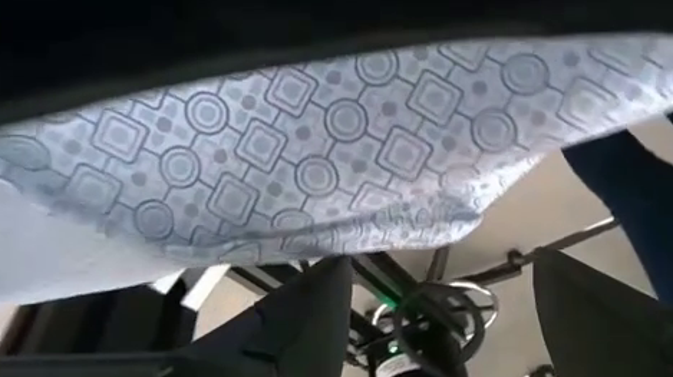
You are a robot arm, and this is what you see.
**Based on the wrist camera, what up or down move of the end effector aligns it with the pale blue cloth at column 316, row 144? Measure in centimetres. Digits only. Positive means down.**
-3.4

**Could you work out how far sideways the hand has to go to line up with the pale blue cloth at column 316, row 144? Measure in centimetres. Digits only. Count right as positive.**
-2.7

